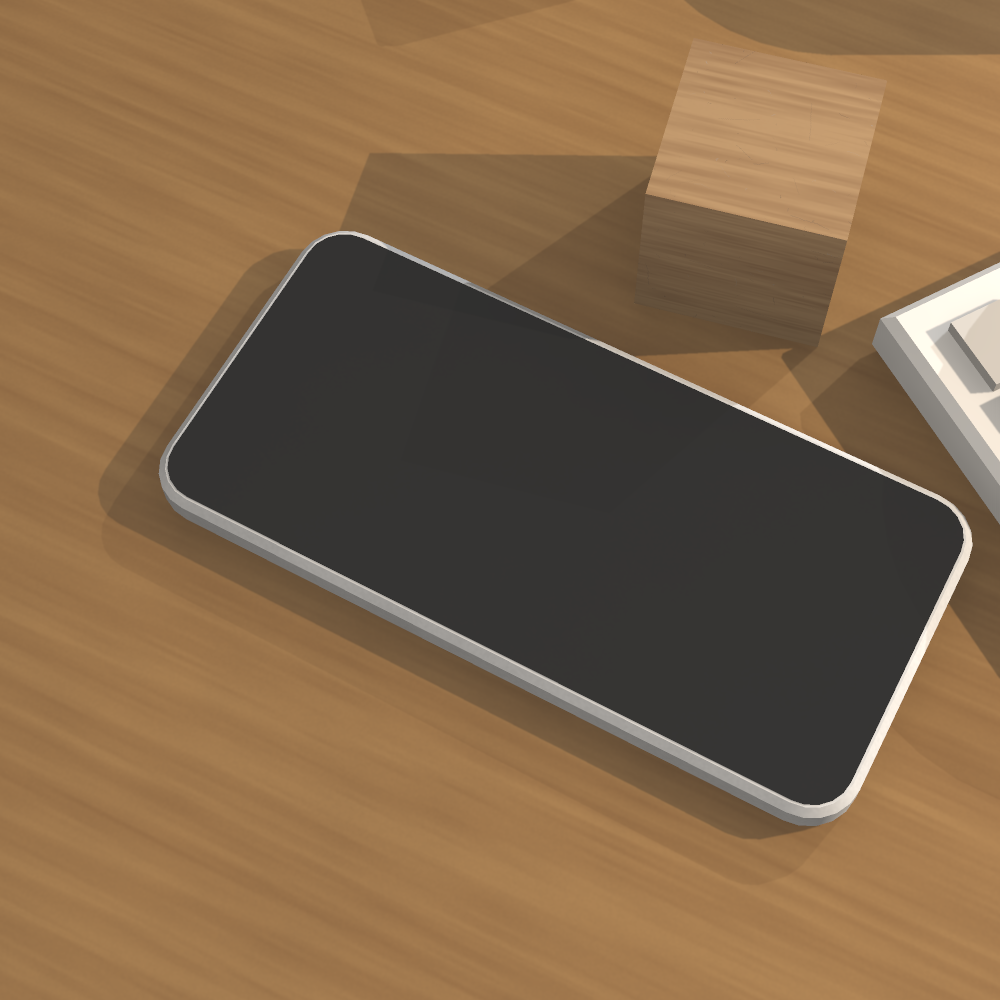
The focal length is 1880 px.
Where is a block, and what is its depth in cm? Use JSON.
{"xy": [755, 190], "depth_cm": 36.1}
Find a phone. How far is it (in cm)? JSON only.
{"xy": [574, 522], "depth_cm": 36.5}
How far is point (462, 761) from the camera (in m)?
0.353
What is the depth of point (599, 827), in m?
0.347
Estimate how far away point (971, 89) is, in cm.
42.1
